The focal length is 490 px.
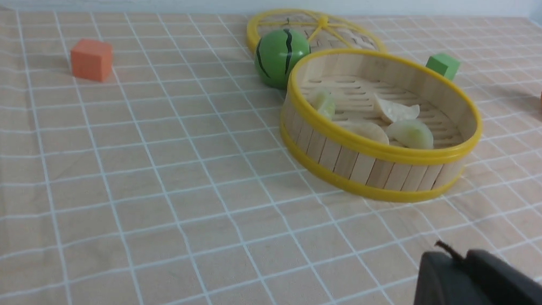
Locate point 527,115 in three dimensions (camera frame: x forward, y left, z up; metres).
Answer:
(0.747, -0.390, 0.056)

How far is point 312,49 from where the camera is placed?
711 millimetres

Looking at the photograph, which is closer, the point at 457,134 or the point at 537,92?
the point at 457,134

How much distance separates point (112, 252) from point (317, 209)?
198mm

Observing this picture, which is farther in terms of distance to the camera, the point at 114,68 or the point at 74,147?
the point at 114,68

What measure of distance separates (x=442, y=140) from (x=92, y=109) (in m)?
0.396

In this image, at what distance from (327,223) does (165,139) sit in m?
0.195

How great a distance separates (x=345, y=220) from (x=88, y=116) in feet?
0.972

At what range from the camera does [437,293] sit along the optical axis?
98 mm

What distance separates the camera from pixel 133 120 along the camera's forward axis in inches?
21.28

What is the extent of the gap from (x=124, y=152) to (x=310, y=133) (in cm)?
19.1

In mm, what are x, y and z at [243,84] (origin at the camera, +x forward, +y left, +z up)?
(651, 36, 90)

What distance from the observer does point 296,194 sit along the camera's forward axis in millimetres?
495

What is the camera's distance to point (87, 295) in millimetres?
358

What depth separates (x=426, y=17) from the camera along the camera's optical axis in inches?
39.86

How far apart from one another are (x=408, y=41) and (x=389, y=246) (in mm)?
528

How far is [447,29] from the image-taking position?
3.215ft

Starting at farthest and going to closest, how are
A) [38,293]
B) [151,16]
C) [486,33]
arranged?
[486,33], [151,16], [38,293]

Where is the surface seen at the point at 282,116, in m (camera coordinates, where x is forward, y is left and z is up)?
(0.569, -0.013, 0.042)

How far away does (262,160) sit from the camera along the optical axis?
527 mm

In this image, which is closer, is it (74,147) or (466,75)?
(74,147)

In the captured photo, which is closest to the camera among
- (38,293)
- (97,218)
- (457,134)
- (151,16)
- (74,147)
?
(38,293)

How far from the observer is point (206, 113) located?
1.902 feet
